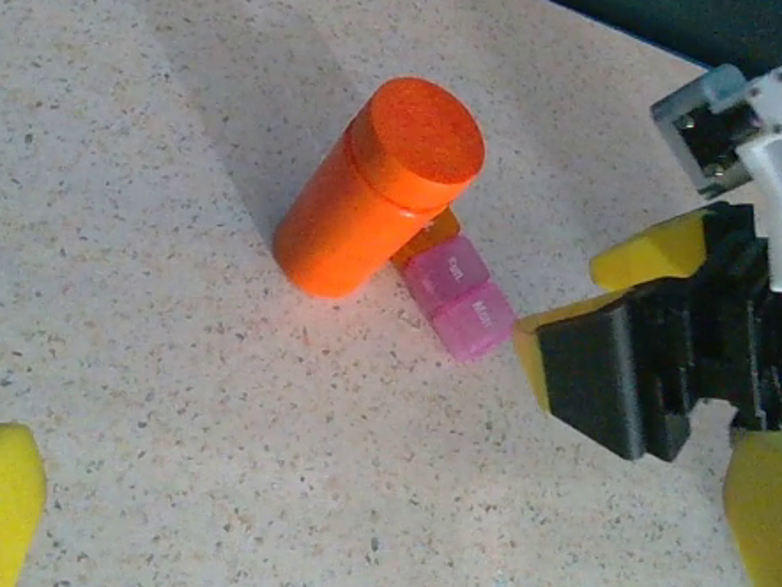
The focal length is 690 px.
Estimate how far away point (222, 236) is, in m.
0.328
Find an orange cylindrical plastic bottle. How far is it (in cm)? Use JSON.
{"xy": [409, 152], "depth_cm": 25.4}
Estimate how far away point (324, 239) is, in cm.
29.8
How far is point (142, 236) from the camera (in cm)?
31.0
